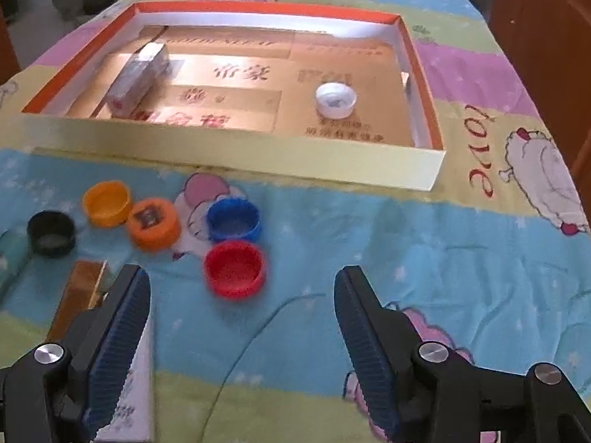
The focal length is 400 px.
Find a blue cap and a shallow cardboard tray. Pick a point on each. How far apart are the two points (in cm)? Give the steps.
Blue cap: at (233, 218), depth ≈ 22.5 cm
Shallow cardboard tray: at (241, 159), depth ≈ 25.6 cm
Gap across the image ≈ 3.4 cm
Depth gap = 25.6 − 22.5 = 3.1 cm
Straight-line distance = √(gap across the image² + depth gap²) = √(3.4² + 3.1²) = 4.6 cm
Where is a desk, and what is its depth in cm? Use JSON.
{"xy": [449, 277], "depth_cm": 19.6}
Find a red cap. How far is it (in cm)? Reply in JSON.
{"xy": [235, 270], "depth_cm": 20.3}
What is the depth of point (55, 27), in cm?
220.4
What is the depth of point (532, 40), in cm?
70.4
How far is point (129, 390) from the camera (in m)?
0.149
